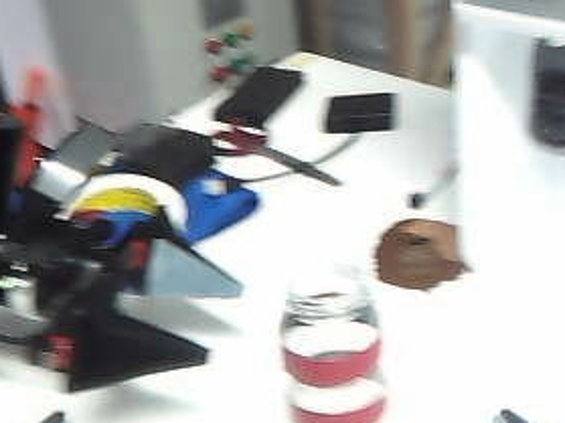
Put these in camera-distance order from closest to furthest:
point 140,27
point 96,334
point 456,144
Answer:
point 96,334 < point 456,144 < point 140,27

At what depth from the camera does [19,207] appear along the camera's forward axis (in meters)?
0.566

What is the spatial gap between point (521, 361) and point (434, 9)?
2044 millimetres

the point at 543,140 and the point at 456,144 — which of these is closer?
the point at 543,140

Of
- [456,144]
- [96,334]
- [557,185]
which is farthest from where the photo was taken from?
[456,144]

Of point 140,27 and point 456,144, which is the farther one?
point 140,27

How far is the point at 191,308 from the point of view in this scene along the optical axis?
0.720 meters

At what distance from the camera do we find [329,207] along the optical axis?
2.694ft

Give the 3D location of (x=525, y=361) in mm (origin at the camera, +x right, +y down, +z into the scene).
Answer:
(163, 101, 627)

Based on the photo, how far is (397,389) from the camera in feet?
2.033

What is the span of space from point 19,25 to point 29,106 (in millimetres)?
221

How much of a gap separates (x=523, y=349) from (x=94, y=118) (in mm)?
1953

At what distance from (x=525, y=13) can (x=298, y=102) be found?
473 mm

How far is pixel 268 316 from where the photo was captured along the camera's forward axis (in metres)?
0.699

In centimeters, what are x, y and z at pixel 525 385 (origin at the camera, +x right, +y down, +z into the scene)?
(15.9, 11.4, 60.9)

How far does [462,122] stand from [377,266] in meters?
0.149

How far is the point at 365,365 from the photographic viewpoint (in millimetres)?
519

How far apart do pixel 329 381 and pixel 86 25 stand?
1883 millimetres

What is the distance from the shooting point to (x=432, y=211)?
0.797m

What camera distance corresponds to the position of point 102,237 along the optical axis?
0.561 meters

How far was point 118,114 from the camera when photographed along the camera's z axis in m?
2.336

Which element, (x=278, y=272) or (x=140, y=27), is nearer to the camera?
(x=278, y=272)

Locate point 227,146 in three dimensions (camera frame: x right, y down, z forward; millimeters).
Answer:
(-56, -66, 932)
